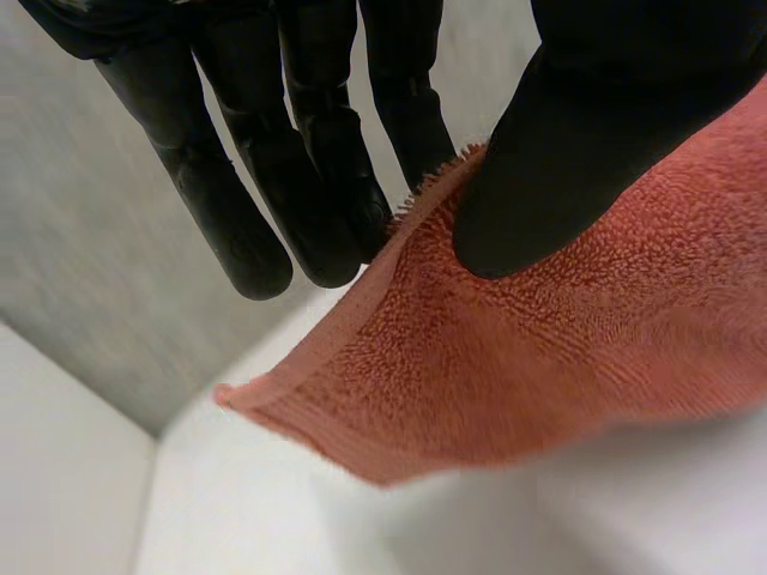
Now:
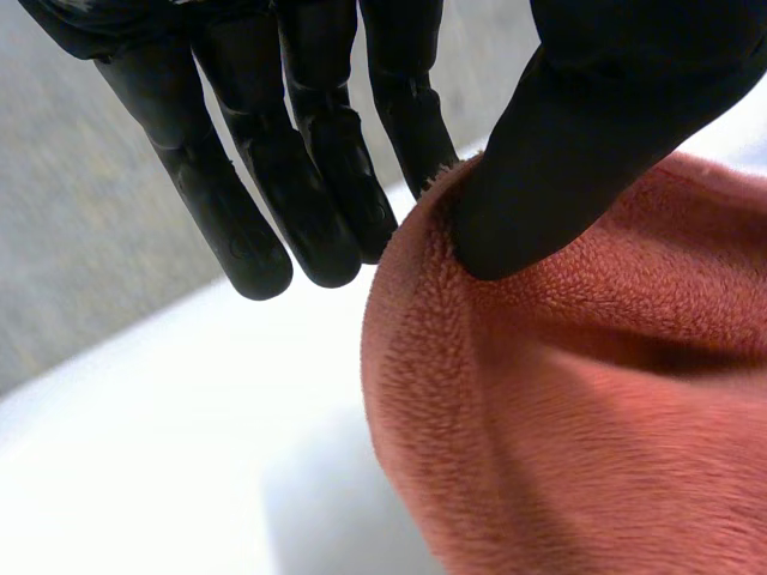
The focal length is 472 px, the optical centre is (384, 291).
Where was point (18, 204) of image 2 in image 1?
[144, 234]
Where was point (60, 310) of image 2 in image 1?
[195, 322]
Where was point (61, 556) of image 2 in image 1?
[274, 514]
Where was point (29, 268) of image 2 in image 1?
[164, 290]
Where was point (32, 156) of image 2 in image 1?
[147, 189]
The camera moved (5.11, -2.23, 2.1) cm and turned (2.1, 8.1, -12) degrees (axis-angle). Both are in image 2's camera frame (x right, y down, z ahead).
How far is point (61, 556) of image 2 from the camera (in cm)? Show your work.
Same point in image 1: (274, 514)
Lens distortion: small
With the camera's turn undone = (274, 514) rotated by (-2.1, -8.1, 12) degrees = (148, 511)
Shift in x = 148 - 61 = 87 px
Pixels from centre = 148 - 384 = -236 px
Depth = (focal length * move right - pixels from centre * move ahead) / shift = (472 * 5.11 - (-236) * 2.1) / 87 = (2411.92 - (-495.6)) / 87 = 2907.52 / 87 = 33.4 cm
